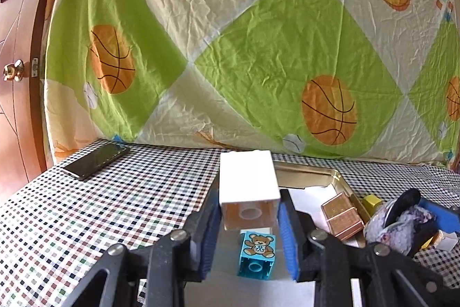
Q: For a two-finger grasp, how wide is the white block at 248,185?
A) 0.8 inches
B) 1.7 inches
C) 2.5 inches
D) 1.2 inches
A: D)
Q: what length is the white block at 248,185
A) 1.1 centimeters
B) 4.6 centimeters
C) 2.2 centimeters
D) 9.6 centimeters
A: B)
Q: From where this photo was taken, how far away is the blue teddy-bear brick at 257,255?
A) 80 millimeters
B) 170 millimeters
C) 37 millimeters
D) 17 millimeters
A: B)
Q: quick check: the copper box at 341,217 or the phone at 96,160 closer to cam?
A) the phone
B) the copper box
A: B)
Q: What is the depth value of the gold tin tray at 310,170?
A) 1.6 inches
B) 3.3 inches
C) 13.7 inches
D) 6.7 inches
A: C)
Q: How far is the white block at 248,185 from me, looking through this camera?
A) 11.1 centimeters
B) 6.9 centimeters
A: A)
